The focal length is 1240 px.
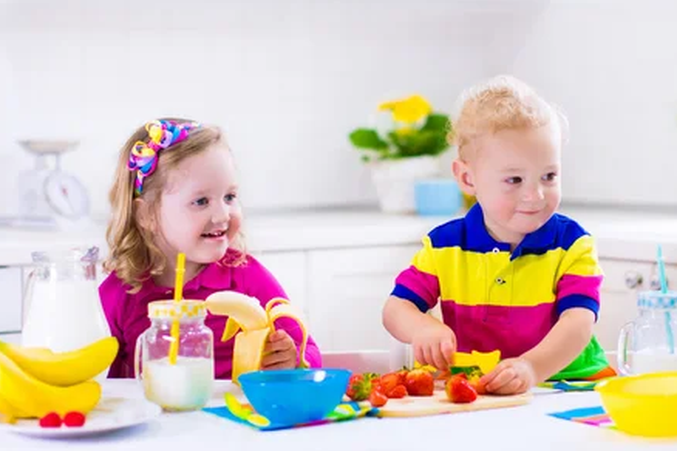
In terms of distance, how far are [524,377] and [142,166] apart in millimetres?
768

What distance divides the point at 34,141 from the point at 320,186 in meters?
1.03

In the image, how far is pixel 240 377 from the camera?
1.52 meters

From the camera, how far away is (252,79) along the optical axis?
153 inches

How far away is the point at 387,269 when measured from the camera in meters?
3.28

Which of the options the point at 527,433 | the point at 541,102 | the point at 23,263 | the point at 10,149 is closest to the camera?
the point at 527,433

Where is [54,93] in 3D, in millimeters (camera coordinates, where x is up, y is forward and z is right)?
(388, 3649, -833)

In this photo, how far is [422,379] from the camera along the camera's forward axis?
1.63m

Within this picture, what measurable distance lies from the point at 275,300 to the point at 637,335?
506 mm

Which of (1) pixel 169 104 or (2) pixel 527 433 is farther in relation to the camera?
(1) pixel 169 104

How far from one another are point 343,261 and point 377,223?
0.65ft

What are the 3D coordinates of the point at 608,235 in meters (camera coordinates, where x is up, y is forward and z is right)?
(-0.02, 2.96, 0.65)

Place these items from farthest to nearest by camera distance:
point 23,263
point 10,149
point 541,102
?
point 10,149
point 23,263
point 541,102

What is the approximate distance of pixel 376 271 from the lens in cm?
327

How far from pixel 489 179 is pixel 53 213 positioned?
1.64 meters

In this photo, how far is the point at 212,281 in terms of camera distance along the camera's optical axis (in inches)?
84.8

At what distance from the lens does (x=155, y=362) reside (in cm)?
157

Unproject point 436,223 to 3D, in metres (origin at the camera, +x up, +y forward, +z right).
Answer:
(0.01, 3.41, 0.27)

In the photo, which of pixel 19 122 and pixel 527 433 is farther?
pixel 19 122

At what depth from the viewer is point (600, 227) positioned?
303 cm

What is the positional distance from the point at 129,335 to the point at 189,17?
6.21 feet

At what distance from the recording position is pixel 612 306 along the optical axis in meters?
2.94
